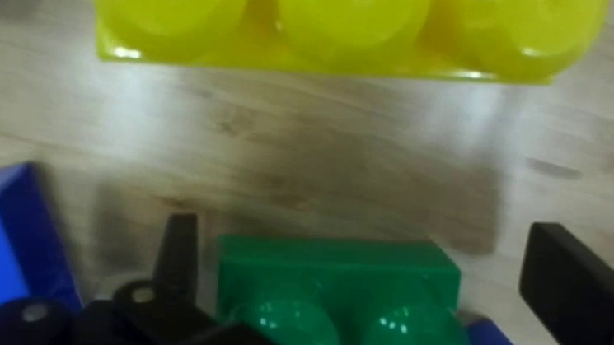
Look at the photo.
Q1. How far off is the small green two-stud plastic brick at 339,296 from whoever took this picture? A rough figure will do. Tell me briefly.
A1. That's 15 centimeters.

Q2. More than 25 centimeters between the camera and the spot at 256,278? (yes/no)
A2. No.

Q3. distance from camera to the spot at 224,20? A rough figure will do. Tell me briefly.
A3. Approximately 10 centimeters.

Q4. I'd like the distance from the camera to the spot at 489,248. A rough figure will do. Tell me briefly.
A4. Maybe 18 centimeters.

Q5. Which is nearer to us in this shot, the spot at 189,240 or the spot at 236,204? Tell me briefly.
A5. The spot at 189,240 is in front.

